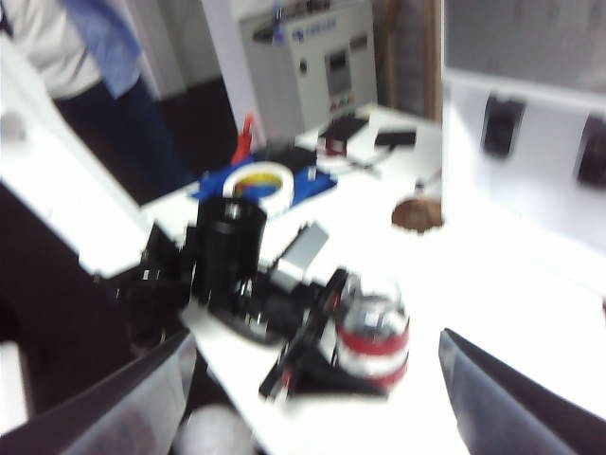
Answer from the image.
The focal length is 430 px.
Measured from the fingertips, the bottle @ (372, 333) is 26.9 centimeters away.
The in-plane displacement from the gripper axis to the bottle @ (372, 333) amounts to 5.7 centimeters right and 17.7 centimeters down.
